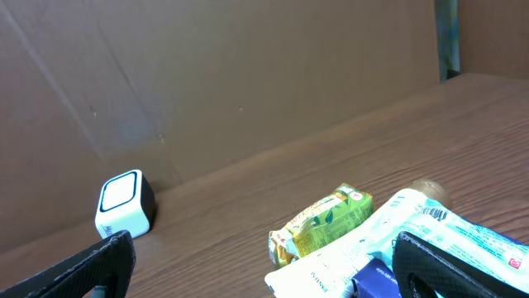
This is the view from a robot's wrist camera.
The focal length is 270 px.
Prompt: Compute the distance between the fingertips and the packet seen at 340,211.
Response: About 23.5 centimetres straight-line.

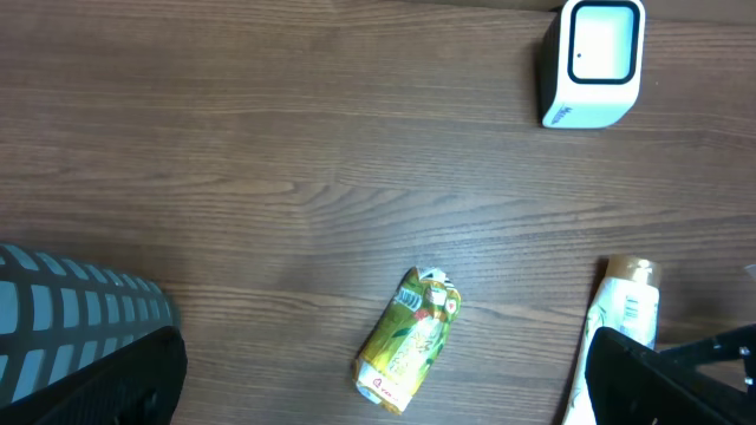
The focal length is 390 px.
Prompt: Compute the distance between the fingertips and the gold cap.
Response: About 40.5 centimetres straight-line.

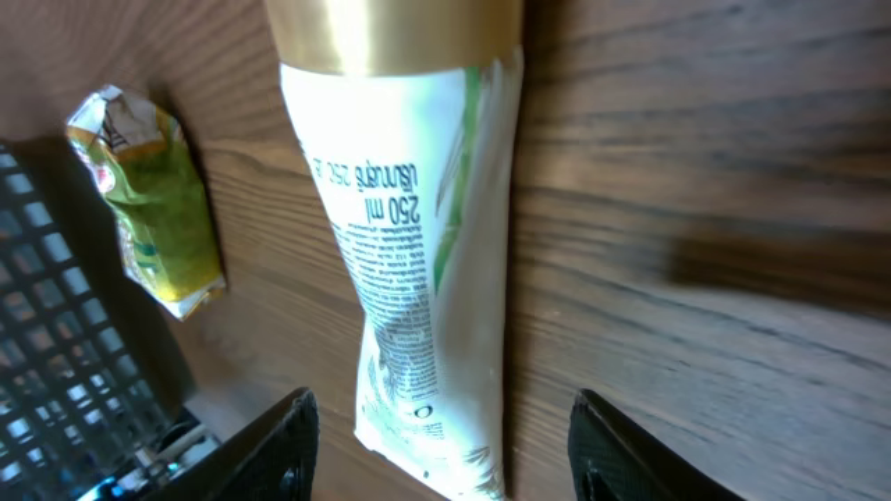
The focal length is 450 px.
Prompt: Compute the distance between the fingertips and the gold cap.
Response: About 7.4 centimetres straight-line.

